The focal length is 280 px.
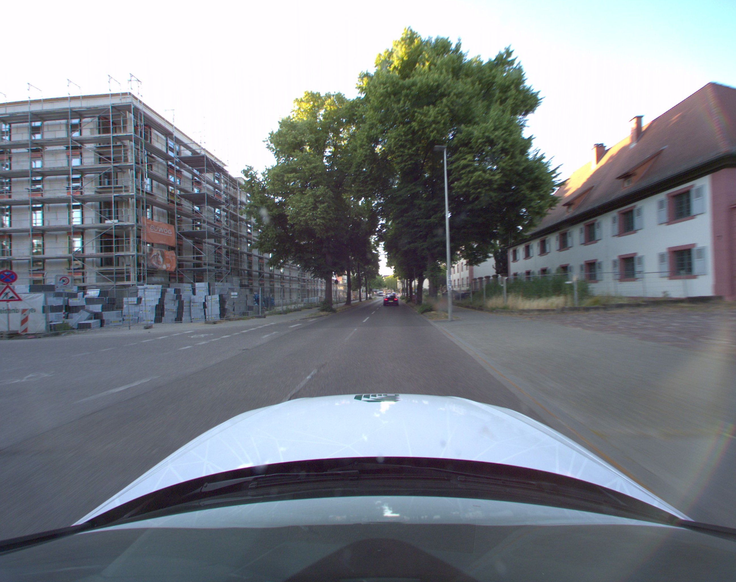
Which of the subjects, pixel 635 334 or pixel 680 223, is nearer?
pixel 635 334

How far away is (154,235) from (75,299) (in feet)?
23.2

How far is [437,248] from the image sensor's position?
17648 millimetres

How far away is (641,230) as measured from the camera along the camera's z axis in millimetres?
16639

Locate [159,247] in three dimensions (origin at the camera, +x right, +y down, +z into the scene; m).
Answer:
(-17.22, -3.37, 22.16)

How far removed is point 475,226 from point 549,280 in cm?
655

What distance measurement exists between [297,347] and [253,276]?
106 ft

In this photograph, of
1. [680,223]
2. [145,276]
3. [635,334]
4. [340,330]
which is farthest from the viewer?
[145,276]

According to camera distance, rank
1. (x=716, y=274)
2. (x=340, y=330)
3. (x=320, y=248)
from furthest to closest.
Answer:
(x=320, y=248)
(x=716, y=274)
(x=340, y=330)

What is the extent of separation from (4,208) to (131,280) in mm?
11092

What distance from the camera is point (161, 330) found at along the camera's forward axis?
522 inches

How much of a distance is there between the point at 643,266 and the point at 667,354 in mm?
15550

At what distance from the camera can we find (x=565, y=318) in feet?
37.7

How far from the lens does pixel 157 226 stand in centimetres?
2063

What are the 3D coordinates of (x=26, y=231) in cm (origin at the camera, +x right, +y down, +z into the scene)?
(-2482, -407, 1973)

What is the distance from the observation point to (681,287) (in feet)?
47.4

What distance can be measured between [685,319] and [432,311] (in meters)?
11.2

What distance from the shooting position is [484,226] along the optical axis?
1866 cm

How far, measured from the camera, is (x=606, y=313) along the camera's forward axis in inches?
484

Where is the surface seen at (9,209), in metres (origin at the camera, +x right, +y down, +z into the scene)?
(-27.04, -5.89, 20.48)

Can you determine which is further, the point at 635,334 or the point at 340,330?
the point at 340,330

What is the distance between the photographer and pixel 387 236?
3445 cm

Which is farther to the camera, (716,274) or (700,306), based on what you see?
(716,274)
